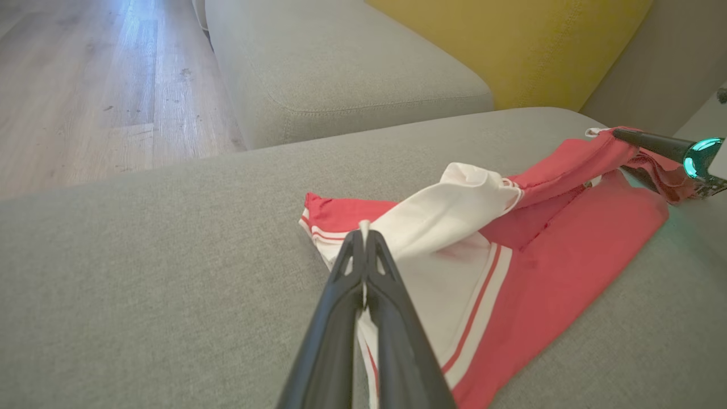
Question: Is the surface at x=130, y=142 less than 1400 mm away from where the picture was taken?
(A) Yes (B) No
Answer: (A) Yes

Question: Depth check: which is nearer the camera, the surface at x=608, y=24 or the wood floor seen at x=86, y=85?
(A) the wood floor seen at x=86, y=85 (B) the surface at x=608, y=24
Answer: (B) the surface at x=608, y=24

Question: The yellow cushion seen at x=512, y=45 to the wood floor seen at x=86, y=85, how far?
(A) 775 mm (B) 2826 mm (C) 1480 mm
Answer: (C) 1480 mm

Question: How far is the surface at x=608, y=24 located from the surface at x=522, y=272?
(A) 1036 mm (B) 704 mm
Answer: (B) 704 mm

Question: From this vantage point, how far off is the yellow cushion seen at x=512, y=45?
(A) 292 mm (B) 431 mm (C) 636 mm (D) 938 mm
Answer: (C) 636 mm

Question: Find the depth of the surface at x=661, y=190.
(A) 352 mm (B) 248 mm
Answer: (A) 352 mm

Question: Please report how much more distance separates the camera from the surface at x=522, y=272 than from the surface at x=499, y=347.
(A) 41 mm (B) 66 mm (C) 25 mm
Answer: (A) 41 mm

Question: Could you estimate how far the surface at x=531, y=123 is from the camera?
(A) 728 mm (B) 184 mm (C) 291 mm (D) 460 mm
Answer: (D) 460 mm

